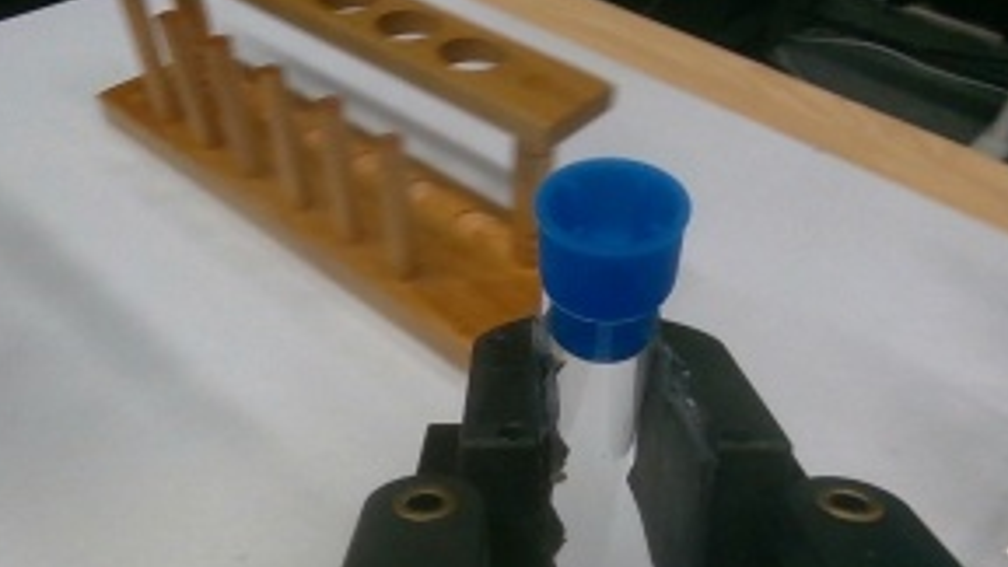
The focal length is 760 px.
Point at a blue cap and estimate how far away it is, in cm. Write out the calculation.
Pixel: (614, 201)
Edges: (612, 159), (612, 362)
Size in the image = 362 - 159 = 203 px
Actual size: about 2.0 cm
Depth = focal length * actual size / size in the image = 760 * 2.0 / 203 = 7.5 cm
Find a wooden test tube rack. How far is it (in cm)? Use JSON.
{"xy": [225, 145], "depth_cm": 32.9}
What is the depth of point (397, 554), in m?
0.064
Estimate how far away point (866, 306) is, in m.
0.300
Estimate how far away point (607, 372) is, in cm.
8.0
